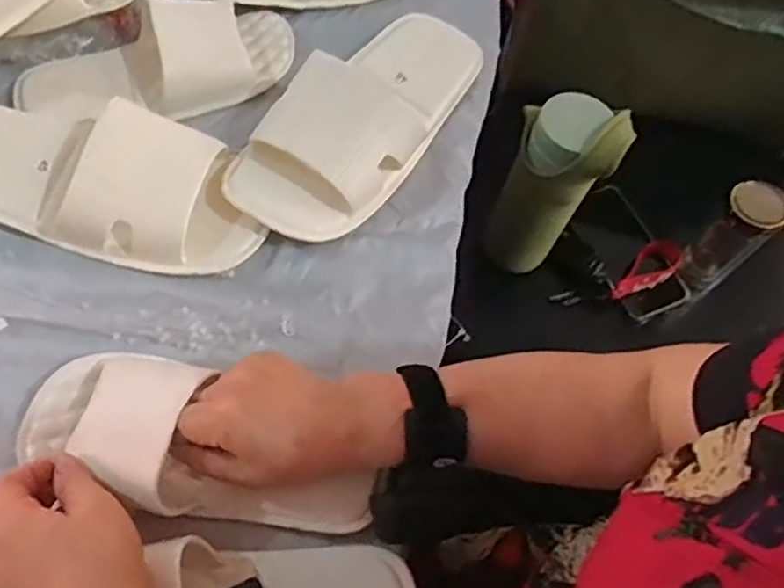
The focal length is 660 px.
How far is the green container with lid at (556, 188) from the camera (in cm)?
66.7
